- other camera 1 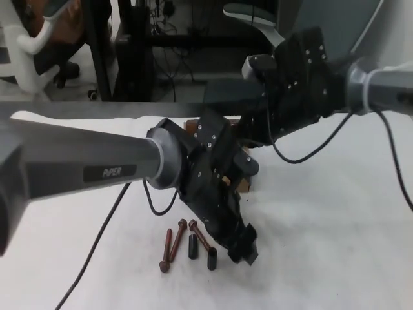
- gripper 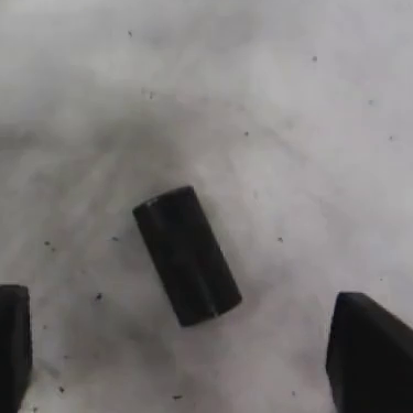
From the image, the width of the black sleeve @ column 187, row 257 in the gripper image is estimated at 1.8 cm.
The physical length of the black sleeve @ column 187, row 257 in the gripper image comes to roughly 3.5 cm.
